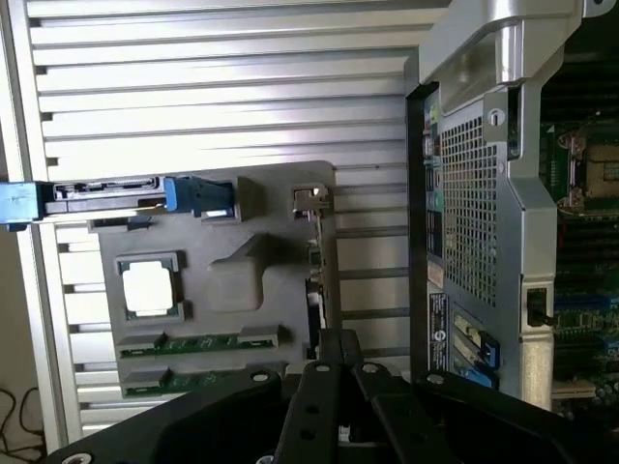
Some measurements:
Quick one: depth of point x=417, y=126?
Point x=417, y=126 appears at a camera distance of 32.4 cm.
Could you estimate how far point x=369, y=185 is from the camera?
The distance from the camera to point x=369, y=185 is 35.0 cm.
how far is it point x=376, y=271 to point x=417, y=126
Point x=376, y=271 and point x=417, y=126 are 13.5 cm apart.
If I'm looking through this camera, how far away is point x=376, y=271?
Point x=376, y=271 sits 36.0 cm from the camera.
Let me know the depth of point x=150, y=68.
Looking through the camera, point x=150, y=68 is about 33.8 cm away.
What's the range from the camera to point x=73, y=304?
As far as I can tell, point x=73, y=304 is 36.3 cm from the camera.
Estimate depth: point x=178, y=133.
From where the picture was taken, point x=178, y=133 is about 34.6 cm away.
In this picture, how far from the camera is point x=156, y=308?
The distance from the camera to point x=156, y=308 comes out to 34.2 cm.
